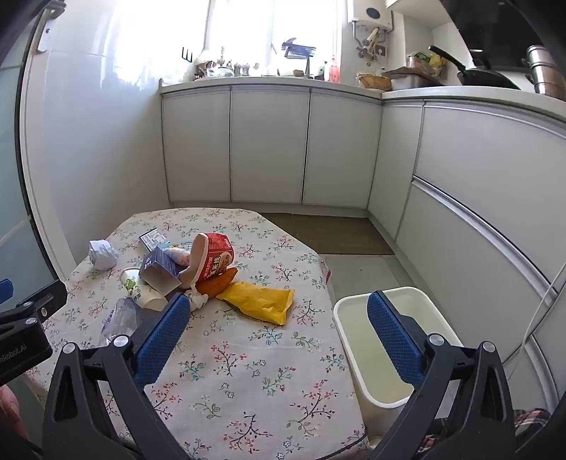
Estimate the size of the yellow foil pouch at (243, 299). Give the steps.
Actual span ≈ 12.6 cm
Edges: (216, 295), (289, 307)
Span in pixels = √((289 - 216)² + (307 - 295)²) = 74 px
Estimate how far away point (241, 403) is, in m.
0.206
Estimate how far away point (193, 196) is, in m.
1.203
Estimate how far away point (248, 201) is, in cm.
122.4
